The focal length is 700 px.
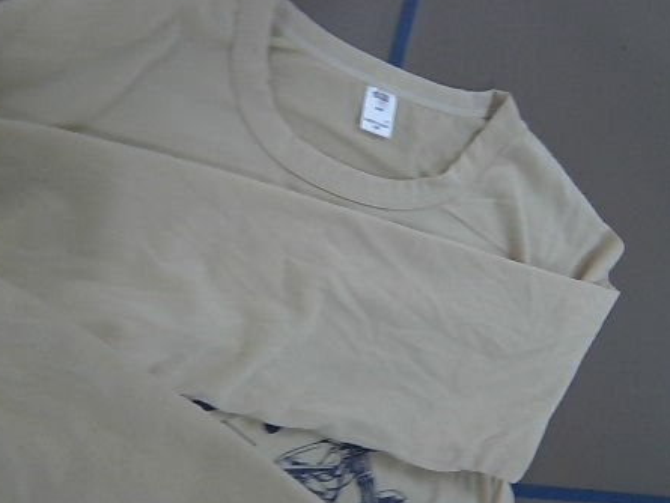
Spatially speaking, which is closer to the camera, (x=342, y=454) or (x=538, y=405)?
(x=342, y=454)

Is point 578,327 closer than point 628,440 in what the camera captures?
Yes

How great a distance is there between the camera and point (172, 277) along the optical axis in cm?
33.6

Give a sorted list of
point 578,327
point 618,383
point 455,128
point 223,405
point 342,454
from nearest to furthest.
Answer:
1. point 223,405
2. point 342,454
3. point 455,128
4. point 578,327
5. point 618,383

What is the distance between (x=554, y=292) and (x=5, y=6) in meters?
0.35

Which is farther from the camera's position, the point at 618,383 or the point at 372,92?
the point at 618,383

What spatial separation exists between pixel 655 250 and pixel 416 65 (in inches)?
10.19

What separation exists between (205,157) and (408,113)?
12.4 centimetres

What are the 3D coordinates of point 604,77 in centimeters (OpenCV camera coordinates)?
(19.3, -12.5, 49.1)

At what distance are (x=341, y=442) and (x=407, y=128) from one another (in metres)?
0.18

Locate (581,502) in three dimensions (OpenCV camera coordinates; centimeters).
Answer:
(18.1, 18.4, 49.8)

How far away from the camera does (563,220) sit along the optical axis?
0.47 meters

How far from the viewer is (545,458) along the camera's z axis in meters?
0.48

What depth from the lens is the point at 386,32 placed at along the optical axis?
0.40 m

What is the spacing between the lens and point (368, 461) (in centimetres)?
40.0

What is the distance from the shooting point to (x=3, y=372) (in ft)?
0.71

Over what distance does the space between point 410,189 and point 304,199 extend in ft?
0.23

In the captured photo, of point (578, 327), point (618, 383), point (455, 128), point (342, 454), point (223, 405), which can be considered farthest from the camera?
point (618, 383)

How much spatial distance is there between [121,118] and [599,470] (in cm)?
41.1

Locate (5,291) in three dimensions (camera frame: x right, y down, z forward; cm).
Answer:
(-10.2, 1.3, 22.6)

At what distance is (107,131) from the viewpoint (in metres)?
0.33

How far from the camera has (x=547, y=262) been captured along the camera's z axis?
0.47 metres

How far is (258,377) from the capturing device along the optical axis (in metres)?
0.36
